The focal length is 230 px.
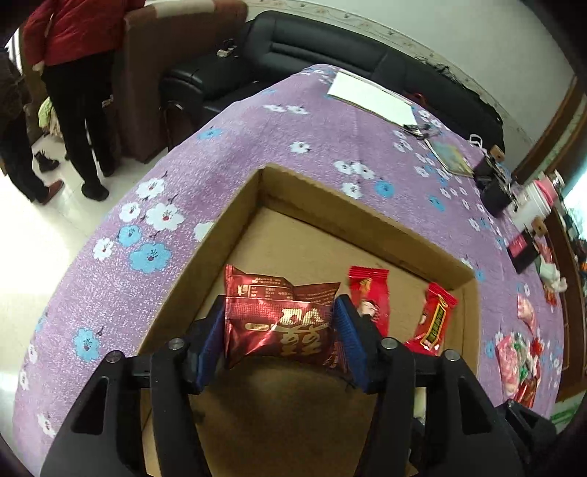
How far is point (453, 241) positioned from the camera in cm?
20.4

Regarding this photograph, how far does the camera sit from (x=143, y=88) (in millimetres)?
739

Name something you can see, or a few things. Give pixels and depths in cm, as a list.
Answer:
- purple flowered cloth [256,146]: 19.9 cm
- shallow cardboard box [330,205]: 14.9 cm
- white paper [371,95]: 35.9 cm
- dark red snack packet [282,323]: 9.7 cm

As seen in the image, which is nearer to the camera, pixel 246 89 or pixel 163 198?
pixel 163 198

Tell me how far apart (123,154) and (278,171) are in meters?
1.431

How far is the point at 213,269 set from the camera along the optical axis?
12.9cm

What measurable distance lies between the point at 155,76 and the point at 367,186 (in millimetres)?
1148

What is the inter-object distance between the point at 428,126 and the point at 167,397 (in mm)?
542

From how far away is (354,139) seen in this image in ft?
0.823

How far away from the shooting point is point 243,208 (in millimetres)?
144

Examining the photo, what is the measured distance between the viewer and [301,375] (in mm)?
115

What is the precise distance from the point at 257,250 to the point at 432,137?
1.349ft

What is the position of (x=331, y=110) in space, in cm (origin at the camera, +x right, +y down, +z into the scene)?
(7.0, -18.5, 28.0)

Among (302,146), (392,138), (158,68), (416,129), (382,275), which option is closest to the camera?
(382,275)

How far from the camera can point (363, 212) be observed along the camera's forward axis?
0.470 ft

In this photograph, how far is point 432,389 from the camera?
5.2 centimetres

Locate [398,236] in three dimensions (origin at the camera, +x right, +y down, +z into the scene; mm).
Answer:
(82, -3, 145)

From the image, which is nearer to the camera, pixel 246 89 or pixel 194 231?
pixel 194 231
